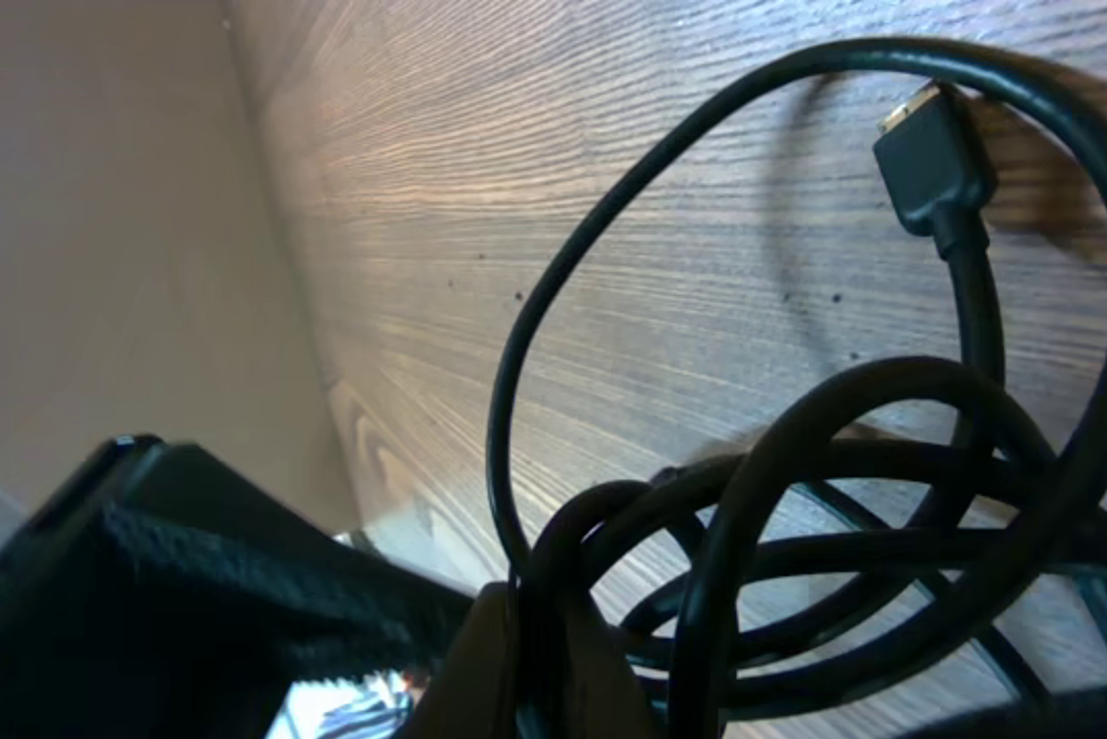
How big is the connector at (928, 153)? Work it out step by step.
True span ~ 2.8 cm
Opposite edges: (906, 103), (969, 246)
Apparent span = sqrt((969 - 906)**2 + (246 - 103)**2) = 156 px
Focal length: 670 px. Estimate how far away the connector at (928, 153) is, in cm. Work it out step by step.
Depth = focal length * true span / apparent span = 670 * 2.8 / 156 = 12.0 cm
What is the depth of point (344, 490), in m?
0.849
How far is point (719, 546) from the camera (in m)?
0.080
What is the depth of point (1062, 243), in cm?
10.9
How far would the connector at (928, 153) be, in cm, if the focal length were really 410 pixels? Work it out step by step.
Depth = focal length * true span / apparent span = 410 * 2.8 / 156 = 7.4 cm
